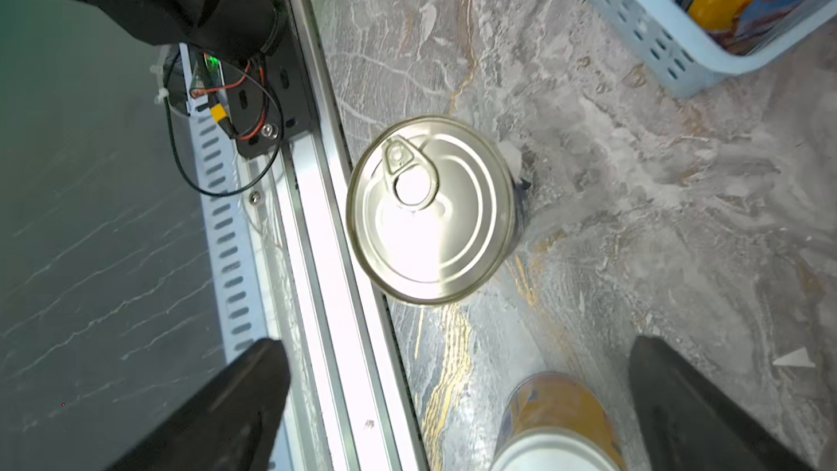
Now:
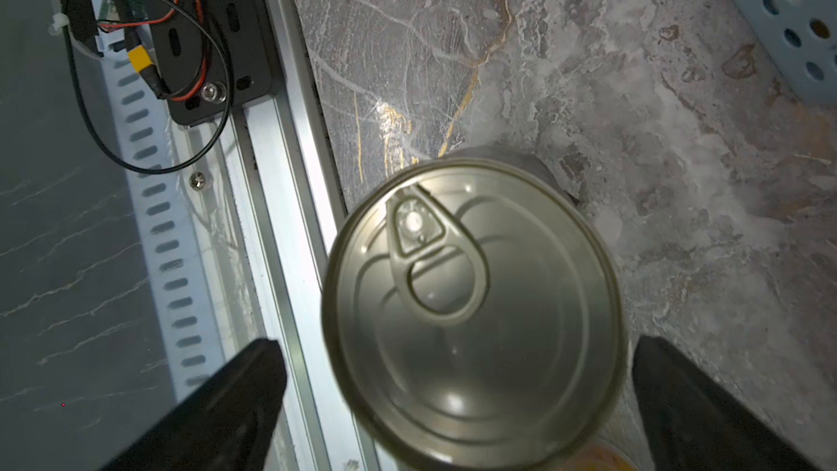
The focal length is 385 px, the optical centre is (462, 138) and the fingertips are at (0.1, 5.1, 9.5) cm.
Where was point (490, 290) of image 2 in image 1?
[439, 186]
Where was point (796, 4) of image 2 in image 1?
[646, 32]
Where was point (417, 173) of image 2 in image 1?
[398, 128]
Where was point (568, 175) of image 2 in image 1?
[523, 167]
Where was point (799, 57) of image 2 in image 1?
[662, 66]
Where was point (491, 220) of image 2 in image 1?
[439, 149]
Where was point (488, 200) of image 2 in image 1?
[437, 137]
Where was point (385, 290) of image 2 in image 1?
[381, 198]
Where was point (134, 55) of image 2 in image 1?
[215, 111]
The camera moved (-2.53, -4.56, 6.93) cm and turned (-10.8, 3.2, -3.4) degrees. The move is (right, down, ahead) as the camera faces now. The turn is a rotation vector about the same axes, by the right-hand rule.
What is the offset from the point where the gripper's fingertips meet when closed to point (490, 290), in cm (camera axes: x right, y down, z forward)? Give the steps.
Same point in image 1: (439, 186)
Lens distortion: small
Corrected for the turn = (439, 186) rotated by (10.8, -3.2, 3.4) degrees = (417, 111)
Disparity in y = 111 − 290 = -179 px
Pixels from centre = 111 − 138 = -27 px
Depth = (focal length × move down − pixels from centre × move ahead) ÷ disparity = (385 × (-4.56) − (-27) × 6.93) ÷ (-179) = (-1755.6 − (-187.11)) ÷ (-179) = -1568.49 ÷ (-179) = 8.8 cm
Right of the camera ≈ 0.6 cm
Down from the camera ≈ 3.2 cm
Offset = (right, down, depth) − fingertips = (0.6, 3.2, 8.8) − (0.1, 5.1, 9.5) = (0.5, -1.9, -0.7) cm
If I closed now, would that point be between the fingertips? no
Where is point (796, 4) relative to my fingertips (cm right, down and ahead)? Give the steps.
Same point in image 1: (646, 32)
Lens distortion: small
Corrected for the turn = (646, 32) rotated by (10.8, -3.2, 3.4) degrees = (640, -36)
Disparity in x = 640 − 796 = -156 px
Pixels from centre = 640 − 462 = 178 px
Depth = (focal length × move right − pixels from centre × move ahead) ÷ disparity = (385 × (-2.53) − 178 × 6.93) ÷ (-156) = (-974.05 − 1233.54) ÷ (-156) = -2207.59 ÷ (-156) = 14.2 cm
Right of the camera ≈ 12.4 cm
Down from the camera ≈ -4.6 cm
Offset = (right, down, depth) − fingertips = (12.4, -4.6, 14.2) − (0.1, 5.1, 9.5) = (12.3, -9.7, 4.7) cm
If I closed now, would that point be between the fingertips? no
